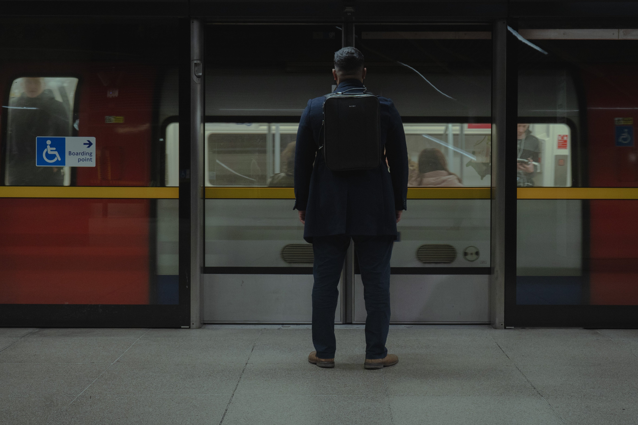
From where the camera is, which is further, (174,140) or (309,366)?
(174,140)

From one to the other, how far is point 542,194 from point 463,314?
107 cm

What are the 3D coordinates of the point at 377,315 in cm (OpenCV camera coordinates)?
(33, 59, 339)

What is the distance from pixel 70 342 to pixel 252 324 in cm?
125

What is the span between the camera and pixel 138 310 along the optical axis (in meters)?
4.41

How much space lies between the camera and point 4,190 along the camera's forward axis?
14.4 feet

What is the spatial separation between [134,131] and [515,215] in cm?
285

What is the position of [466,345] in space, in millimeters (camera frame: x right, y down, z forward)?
(979, 882, 3939)

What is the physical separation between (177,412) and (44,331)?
6.51ft

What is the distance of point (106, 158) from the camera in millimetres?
4394

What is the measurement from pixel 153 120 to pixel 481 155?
8.03 feet

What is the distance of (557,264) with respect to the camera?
4378mm

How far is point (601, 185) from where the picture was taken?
4.31 meters

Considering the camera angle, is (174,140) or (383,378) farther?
(174,140)

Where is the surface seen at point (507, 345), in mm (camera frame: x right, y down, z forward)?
(1246, 881, 3913)

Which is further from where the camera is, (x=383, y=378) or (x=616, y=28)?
(x=616, y=28)

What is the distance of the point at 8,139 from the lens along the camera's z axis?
440 centimetres

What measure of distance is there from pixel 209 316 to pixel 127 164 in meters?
1.28

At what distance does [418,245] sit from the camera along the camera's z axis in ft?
14.8

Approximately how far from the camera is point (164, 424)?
2698 millimetres

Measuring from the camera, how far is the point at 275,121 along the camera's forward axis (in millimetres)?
4496
